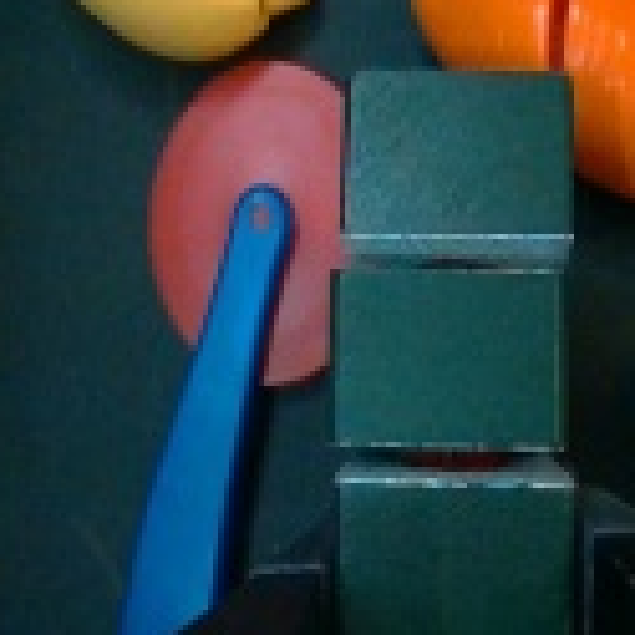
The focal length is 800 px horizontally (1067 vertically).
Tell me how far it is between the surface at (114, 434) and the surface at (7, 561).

~1.4 inches

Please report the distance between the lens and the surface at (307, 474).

~7.6 inches

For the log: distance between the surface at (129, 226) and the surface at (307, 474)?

~2.5 inches

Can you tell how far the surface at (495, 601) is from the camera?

~4.5 inches

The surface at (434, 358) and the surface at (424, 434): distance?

~0.3 inches

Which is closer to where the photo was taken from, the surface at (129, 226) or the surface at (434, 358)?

The surface at (434, 358)

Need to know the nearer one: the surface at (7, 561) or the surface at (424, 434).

The surface at (424, 434)

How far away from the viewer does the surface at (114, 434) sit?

~8.1 inches

